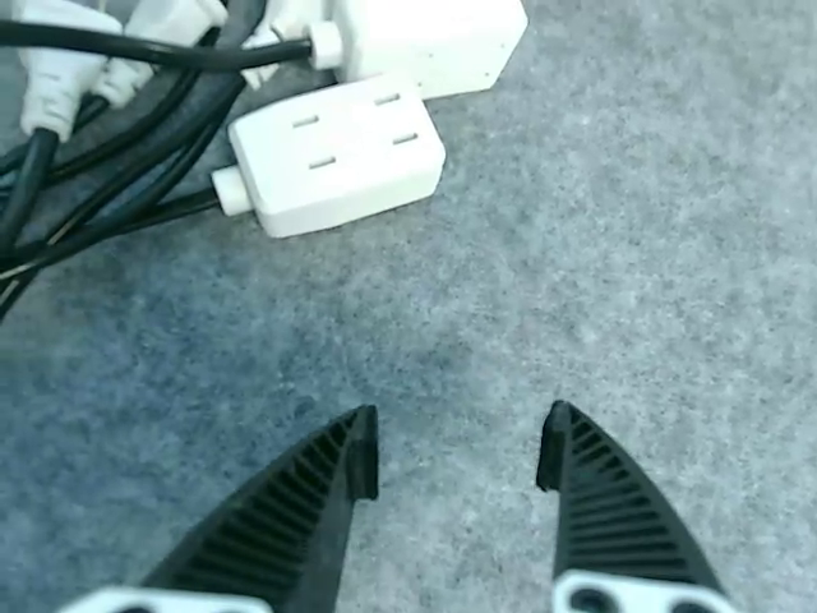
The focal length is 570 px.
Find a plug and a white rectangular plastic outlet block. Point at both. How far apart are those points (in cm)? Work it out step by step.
Plug: at (341, 153), depth ≈ 14.1 cm
White rectangular plastic outlet block: at (452, 45), depth ≈ 15.6 cm
Difference in the image plane ≈ 4.3 cm
Depth difference = 15.6 − 14.1 = 1.5 cm
Distance = √(difference in the image plane² + depth difference²) = √(4.3² + 1.5²) = 4.6 cm
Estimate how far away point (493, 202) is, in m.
0.169
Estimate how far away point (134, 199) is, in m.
0.143
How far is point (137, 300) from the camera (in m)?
0.142
